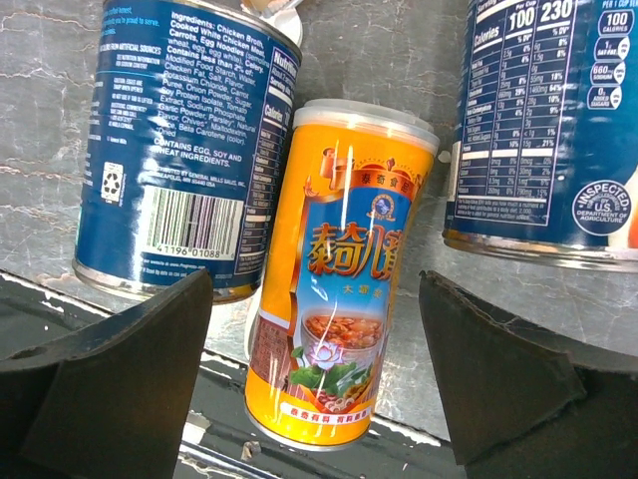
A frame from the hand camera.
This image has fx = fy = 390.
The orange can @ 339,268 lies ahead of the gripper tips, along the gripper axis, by 0.7 centimetres.
